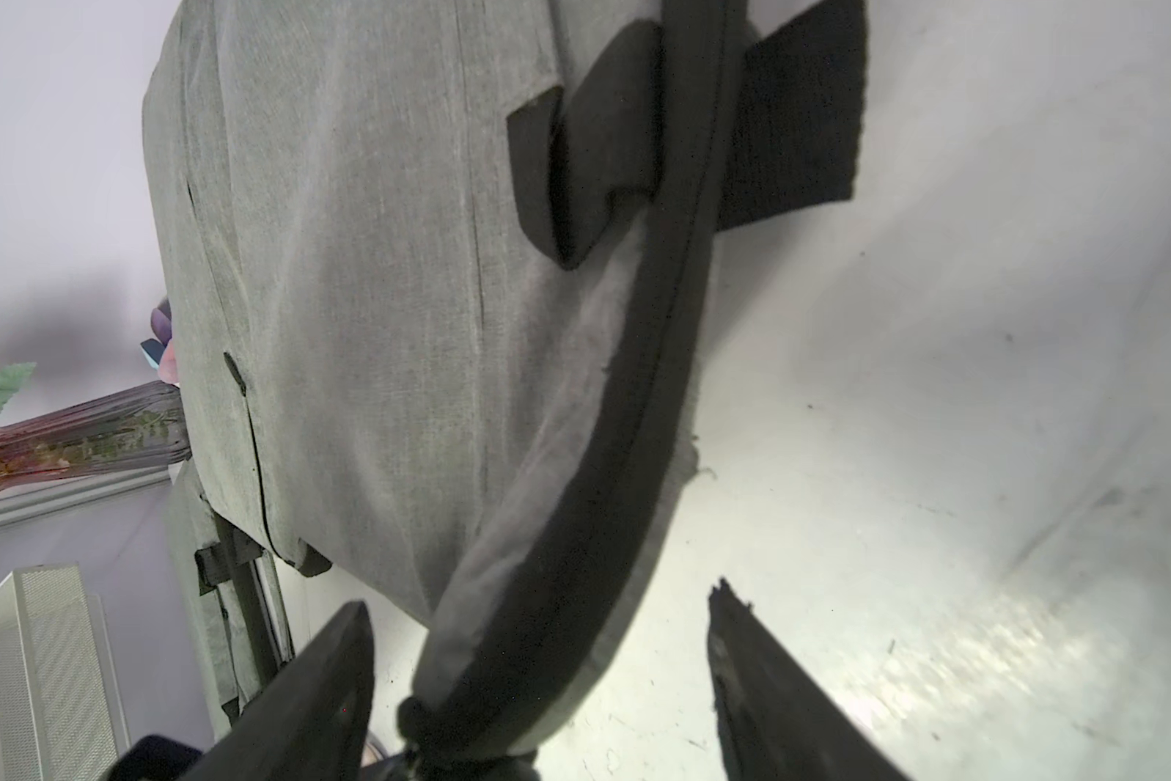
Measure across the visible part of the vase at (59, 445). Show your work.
Actual span ≈ 7.4 cm
Edges: (51, 412), (67, 478)
Apparent span = √((67 − 51)² + (478 − 412)²) = 68 px
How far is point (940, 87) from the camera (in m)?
0.106
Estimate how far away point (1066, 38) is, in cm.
9.3
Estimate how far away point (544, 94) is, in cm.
12.2
